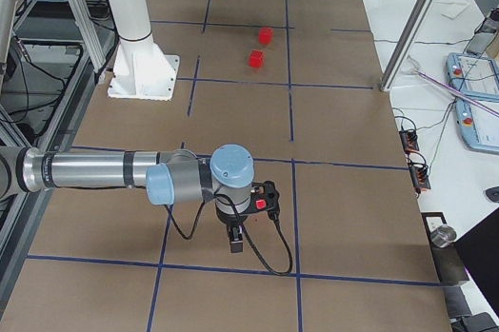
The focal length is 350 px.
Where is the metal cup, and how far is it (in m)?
(442, 236), 1.086 m
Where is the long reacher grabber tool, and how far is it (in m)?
(437, 82), 1.620 m
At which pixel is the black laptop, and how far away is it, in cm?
(497, 252), 85.8 cm
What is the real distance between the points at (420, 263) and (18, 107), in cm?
251.6
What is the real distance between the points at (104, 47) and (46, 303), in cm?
96.0
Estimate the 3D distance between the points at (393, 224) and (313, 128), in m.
0.44
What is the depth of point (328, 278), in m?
1.00
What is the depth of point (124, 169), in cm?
73.1
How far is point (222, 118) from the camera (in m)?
1.36
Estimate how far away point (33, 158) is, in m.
0.72
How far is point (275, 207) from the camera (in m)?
0.74
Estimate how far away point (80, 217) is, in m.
1.11
